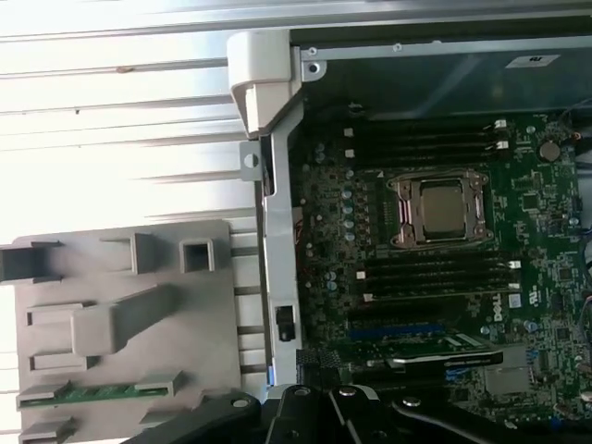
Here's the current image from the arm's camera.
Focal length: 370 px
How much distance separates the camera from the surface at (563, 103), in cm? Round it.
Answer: Looks like 35 centimetres.
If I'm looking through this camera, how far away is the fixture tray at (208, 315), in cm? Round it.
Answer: The depth is 36 centimetres.
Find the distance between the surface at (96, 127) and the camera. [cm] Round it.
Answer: Its depth is about 38 centimetres.
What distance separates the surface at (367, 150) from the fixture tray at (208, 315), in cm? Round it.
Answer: Straight line: 23 centimetres.
